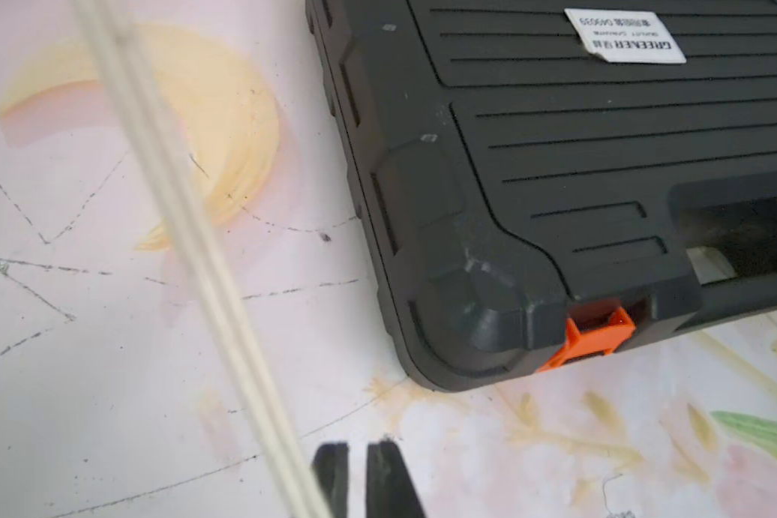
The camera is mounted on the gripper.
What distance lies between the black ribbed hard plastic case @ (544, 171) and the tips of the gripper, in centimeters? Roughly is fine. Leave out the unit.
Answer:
17
